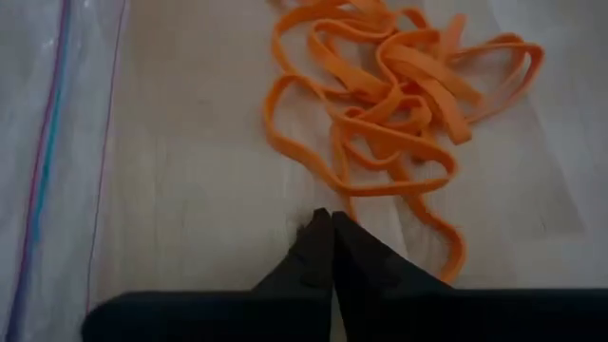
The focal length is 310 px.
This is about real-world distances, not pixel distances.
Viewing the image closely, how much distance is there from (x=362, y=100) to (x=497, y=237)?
0.069 m

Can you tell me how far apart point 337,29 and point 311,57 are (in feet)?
0.053

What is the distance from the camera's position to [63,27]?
0.103 metres

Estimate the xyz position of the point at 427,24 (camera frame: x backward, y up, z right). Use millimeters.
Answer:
(-128, 63, 51)

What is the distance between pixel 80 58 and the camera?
10.1cm

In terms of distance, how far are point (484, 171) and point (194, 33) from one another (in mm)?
120

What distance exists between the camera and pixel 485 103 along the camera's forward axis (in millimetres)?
124

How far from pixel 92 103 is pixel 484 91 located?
14.7 centimetres

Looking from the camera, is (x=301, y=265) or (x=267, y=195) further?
(x=267, y=195)

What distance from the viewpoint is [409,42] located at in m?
0.122

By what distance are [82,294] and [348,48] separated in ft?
0.395

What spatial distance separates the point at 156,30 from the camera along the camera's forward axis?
11.0 cm

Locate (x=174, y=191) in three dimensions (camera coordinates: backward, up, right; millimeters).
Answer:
(-95, -5, -41)

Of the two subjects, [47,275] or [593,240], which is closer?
[47,275]

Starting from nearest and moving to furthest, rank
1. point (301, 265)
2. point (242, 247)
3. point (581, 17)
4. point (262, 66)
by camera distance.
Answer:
point (301, 265)
point (242, 247)
point (262, 66)
point (581, 17)

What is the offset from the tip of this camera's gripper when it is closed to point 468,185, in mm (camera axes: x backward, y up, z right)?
(-3, 15, 50)

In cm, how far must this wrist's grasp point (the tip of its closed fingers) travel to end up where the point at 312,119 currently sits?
4.0

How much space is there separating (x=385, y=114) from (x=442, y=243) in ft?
0.162

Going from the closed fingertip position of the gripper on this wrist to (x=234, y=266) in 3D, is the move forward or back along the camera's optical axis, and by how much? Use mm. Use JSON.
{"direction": "back", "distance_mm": 18}

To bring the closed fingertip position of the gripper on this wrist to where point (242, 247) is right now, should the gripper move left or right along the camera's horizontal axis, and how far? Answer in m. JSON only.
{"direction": "left", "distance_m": 0.029}

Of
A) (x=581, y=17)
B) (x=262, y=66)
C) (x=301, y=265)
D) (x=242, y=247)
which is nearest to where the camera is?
(x=301, y=265)

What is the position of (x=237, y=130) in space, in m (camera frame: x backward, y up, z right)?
(-0.105, 0.015, -0.024)

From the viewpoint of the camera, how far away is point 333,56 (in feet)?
0.376

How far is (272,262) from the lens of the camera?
0.094 m

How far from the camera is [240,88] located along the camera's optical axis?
0.110m

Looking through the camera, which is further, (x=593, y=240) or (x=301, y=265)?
(x=593, y=240)

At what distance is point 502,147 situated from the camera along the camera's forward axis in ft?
0.394
